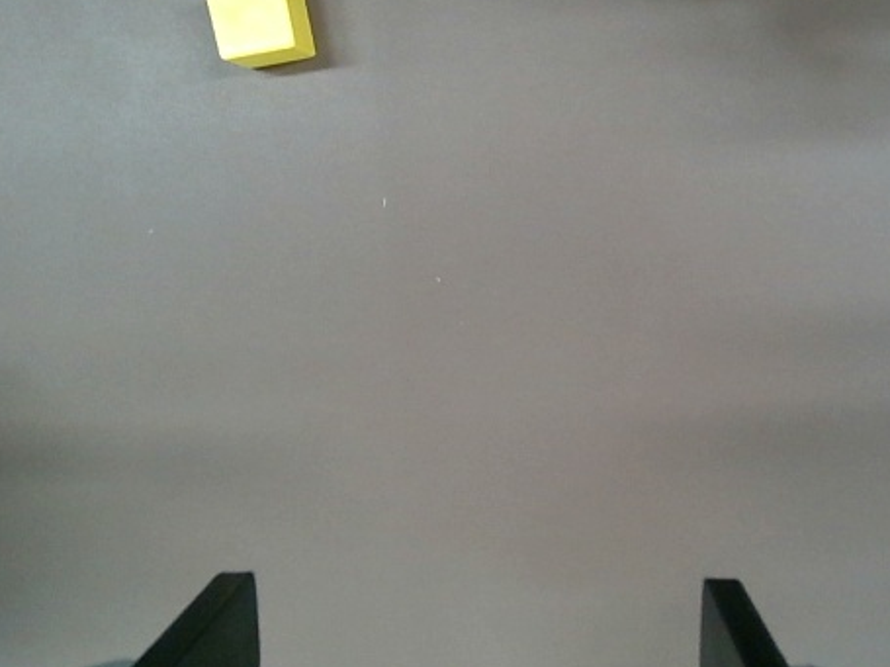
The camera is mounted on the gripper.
Before approaching the yellow block located at (261, 16), the arm must first move 0.158 m to the left and 0.213 m up.
For the fingertips to be even with the yellow block located at (261, 16), the arm must advance 0.334 m.
